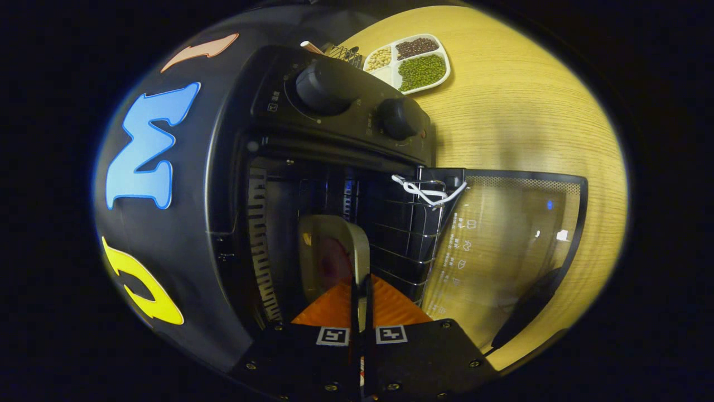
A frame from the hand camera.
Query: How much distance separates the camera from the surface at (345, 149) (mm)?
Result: 101 millimeters
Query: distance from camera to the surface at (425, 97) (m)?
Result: 0.175 meters
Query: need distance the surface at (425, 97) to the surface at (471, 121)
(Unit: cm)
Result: 7.2 centimeters
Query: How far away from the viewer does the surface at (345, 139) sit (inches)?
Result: 3.7 inches
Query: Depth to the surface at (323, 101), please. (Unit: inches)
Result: 2.8 inches
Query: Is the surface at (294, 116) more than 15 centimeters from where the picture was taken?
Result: nope
